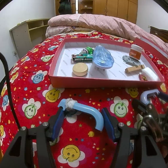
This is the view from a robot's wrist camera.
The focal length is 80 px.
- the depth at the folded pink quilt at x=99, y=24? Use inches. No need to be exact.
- The camera is 22 inches from the folded pink quilt at x=99, y=24.
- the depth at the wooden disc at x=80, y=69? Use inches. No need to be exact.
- The camera is 6 inches from the wooden disc at x=80, y=69.
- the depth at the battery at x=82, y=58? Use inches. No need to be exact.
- The camera is 7 inches from the battery at x=82, y=58.
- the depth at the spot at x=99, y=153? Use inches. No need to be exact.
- The camera is 3 inches from the spot at x=99, y=153.
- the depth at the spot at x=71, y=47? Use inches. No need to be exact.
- The camera is 9 inches from the spot at x=71, y=47.
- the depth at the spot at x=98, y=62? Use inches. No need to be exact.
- The camera is 5 inches from the spot at x=98, y=62.
